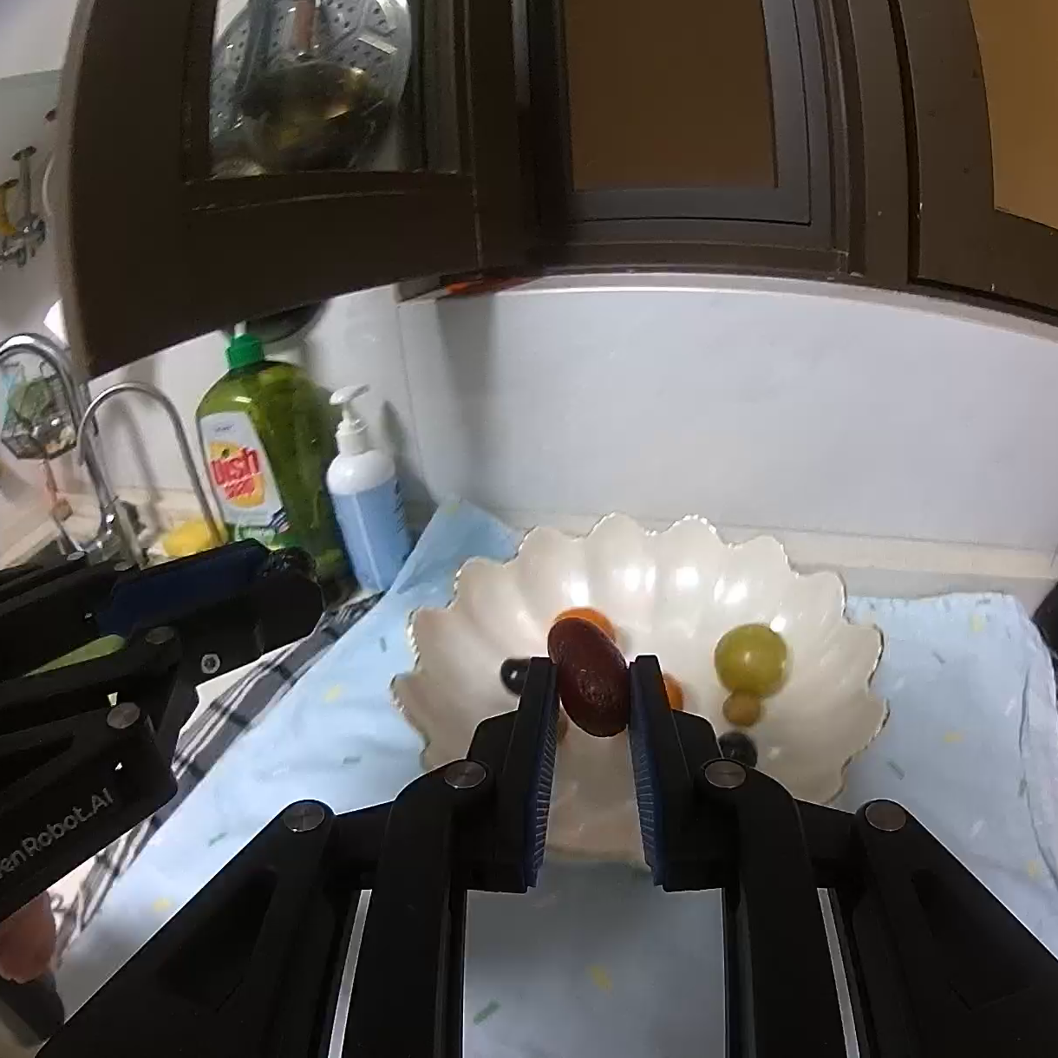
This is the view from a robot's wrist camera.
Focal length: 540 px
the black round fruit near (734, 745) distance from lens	26.9 centimetres
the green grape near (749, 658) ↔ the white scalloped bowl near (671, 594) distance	10.4 centimetres
